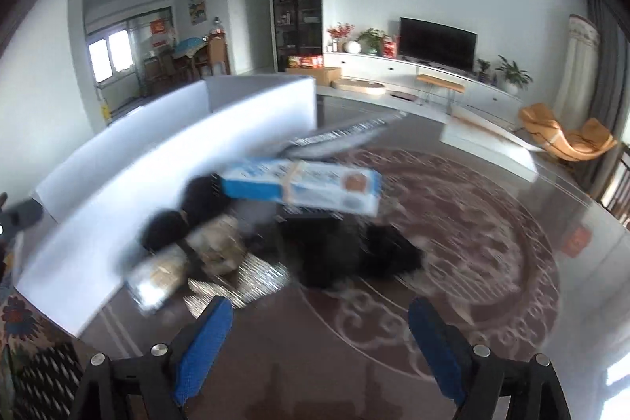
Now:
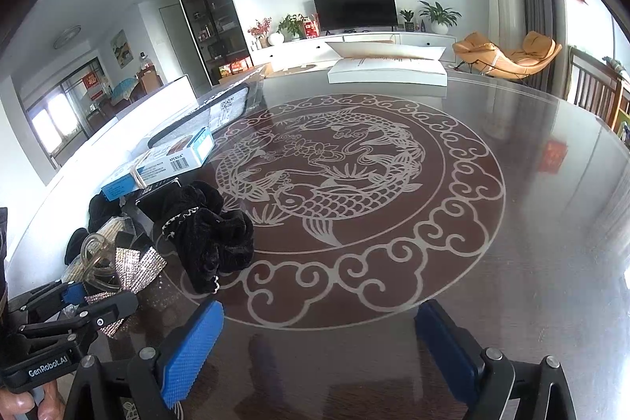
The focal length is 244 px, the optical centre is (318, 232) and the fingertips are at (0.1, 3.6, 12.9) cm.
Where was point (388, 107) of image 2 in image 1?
[495, 196]
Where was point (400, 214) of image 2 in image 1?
[507, 308]
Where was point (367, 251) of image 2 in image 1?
[489, 333]
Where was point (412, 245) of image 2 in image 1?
[511, 334]
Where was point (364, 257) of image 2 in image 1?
[487, 337]
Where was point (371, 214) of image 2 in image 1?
[492, 305]
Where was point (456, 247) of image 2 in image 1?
[532, 340]
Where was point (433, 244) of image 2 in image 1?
[522, 336]
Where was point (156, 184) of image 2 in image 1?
[308, 209]
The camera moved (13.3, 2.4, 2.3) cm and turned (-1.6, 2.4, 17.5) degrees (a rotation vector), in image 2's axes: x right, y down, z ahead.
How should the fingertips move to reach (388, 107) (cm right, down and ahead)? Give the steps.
Same point in image 1: (495, 196)
Lens distortion: too large to triangulate
Depth by eye: about 27.6 cm
Right of the camera: about 9.1 cm
Down from the camera: about -16.1 cm
From the fingertips = (right, down, depth) - fingertips = (9.1, -16.1, 27.6) - (0.1, 3.6, 12.9) = (9.0, -19.7, 14.7) cm
Would closing now pinch that exact spot? no
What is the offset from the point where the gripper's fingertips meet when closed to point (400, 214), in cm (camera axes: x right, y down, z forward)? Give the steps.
Same point in image 1: (507, 308)
Lens distortion: too large to triangulate
Depth by eye: about 16.2 cm
Right of the camera: about 5.7 cm
Down from the camera: about -1.2 cm
From the fingertips = (right, down, depth) - fingertips = (5.7, -1.2, 16.2) - (0.1, 3.6, 12.9) = (5.6, -4.8, 3.3) cm
Would closing now pinch that exact spot? no
